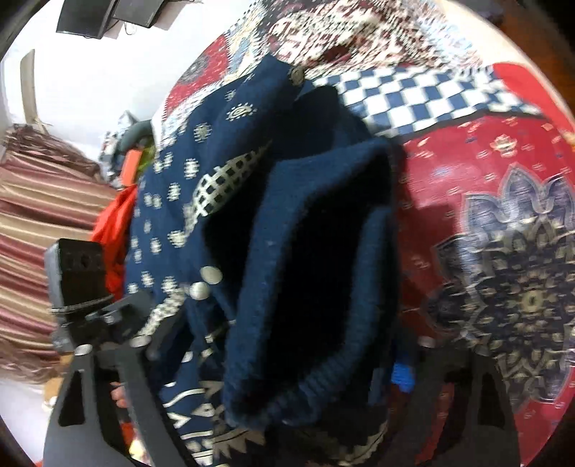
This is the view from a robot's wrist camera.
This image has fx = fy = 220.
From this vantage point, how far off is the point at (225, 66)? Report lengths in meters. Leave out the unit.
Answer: 0.372
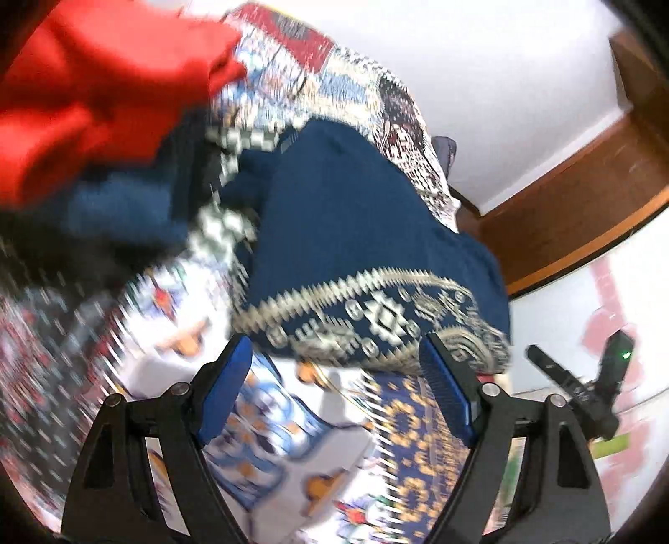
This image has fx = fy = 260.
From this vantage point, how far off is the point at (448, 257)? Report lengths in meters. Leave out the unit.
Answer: 0.300
